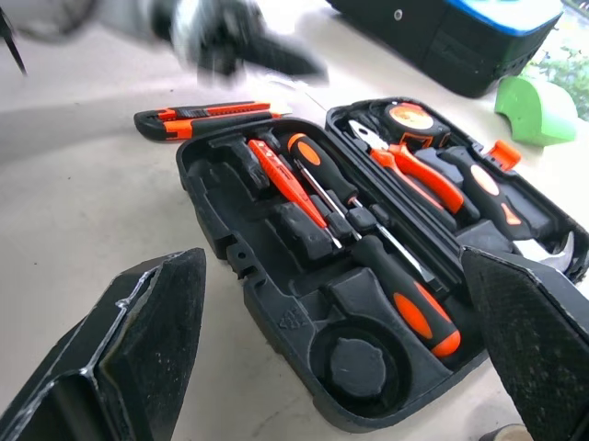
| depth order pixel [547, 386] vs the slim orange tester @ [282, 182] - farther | the slim orange tester @ [282, 182] |
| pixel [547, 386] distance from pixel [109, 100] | 39.3 cm |
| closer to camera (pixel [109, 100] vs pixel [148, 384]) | pixel [148, 384] |
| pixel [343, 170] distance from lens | 31.3 cm |
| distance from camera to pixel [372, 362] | 20.7 cm |
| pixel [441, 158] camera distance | 34.6 cm |
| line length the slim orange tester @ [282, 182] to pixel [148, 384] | 22.7 cm |
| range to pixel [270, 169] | 29.1 cm |
